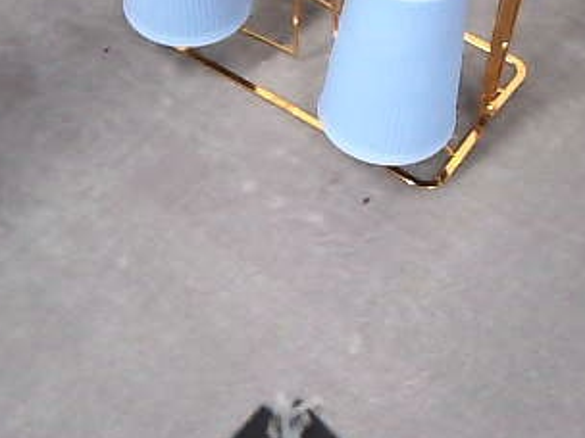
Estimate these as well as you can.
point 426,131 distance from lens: 18.9 in
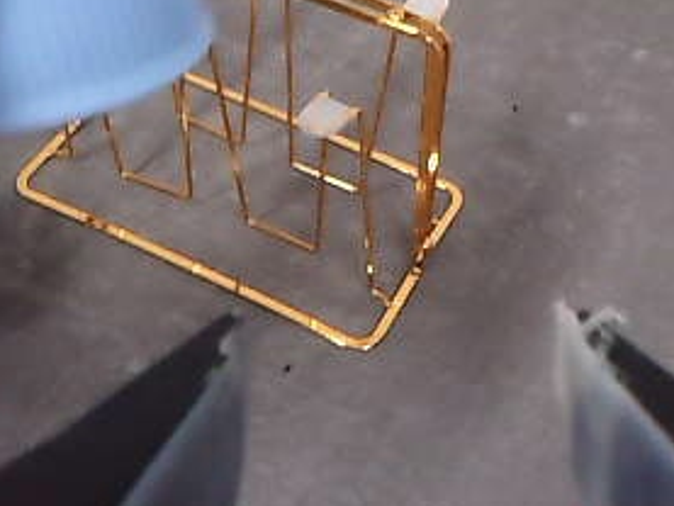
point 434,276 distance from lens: 23.5 in
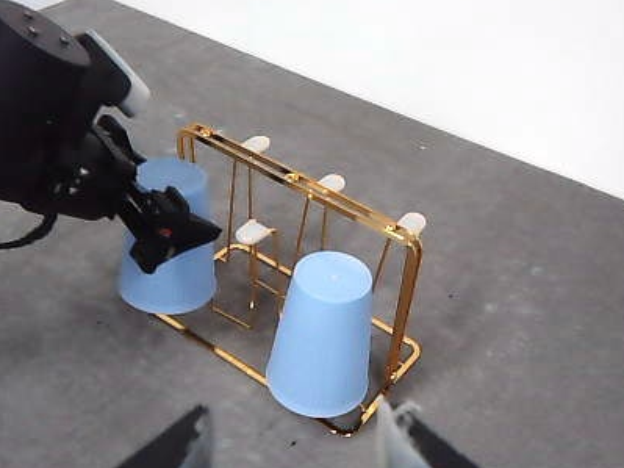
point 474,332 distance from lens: 26.0 in
